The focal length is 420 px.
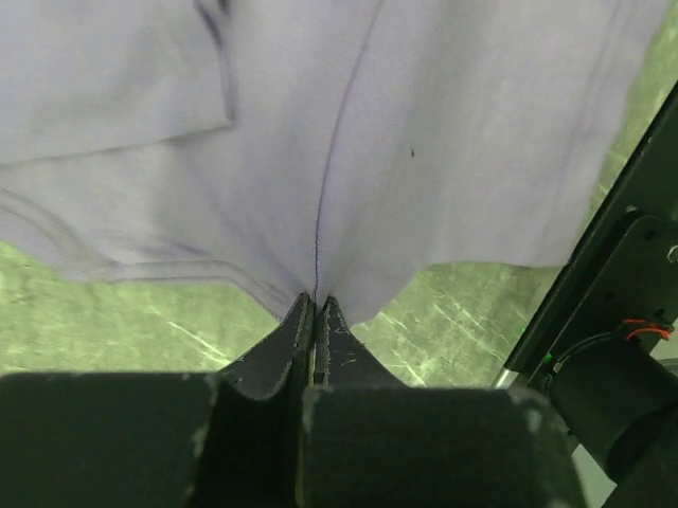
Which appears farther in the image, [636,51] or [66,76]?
[636,51]

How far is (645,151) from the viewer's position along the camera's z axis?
0.692ft

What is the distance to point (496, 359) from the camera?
0.261m

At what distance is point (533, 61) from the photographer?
0.599ft

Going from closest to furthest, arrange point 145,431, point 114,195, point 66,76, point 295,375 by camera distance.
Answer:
point 145,431
point 295,375
point 66,76
point 114,195

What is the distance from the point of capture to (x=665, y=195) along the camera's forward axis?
22.3 cm

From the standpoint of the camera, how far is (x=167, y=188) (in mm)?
187

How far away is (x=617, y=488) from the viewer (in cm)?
19.9

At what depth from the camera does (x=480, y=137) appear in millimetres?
194

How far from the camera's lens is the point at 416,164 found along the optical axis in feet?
0.632

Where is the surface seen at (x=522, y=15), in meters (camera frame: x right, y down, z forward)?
(0.078, -0.102, 0.173)

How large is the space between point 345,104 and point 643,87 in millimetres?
149

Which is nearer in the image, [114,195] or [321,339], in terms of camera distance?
[321,339]

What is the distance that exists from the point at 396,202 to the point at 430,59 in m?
0.063

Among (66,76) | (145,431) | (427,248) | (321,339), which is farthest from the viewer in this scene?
(427,248)

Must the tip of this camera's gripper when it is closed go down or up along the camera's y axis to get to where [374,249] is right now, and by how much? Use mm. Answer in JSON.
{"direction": "up", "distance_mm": 21}

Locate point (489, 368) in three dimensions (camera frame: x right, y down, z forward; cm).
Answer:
(9.7, 7.2, 26.3)

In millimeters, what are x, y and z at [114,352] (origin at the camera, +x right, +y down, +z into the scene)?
(-122, 53, 226)

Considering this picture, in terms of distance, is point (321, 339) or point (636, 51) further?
point (636, 51)

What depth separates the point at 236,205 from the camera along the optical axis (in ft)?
0.639

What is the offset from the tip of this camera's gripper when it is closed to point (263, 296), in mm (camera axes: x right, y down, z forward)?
(-32, 3, 65)

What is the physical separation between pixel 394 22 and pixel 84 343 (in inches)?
8.65

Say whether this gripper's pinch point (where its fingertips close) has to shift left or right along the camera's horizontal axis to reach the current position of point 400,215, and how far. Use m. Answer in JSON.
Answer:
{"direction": "right", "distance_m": 0.037}

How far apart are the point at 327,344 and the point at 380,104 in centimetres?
11.7

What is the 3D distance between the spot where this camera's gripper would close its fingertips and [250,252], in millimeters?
67

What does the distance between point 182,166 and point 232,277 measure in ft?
0.192

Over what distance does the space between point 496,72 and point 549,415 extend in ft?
0.609
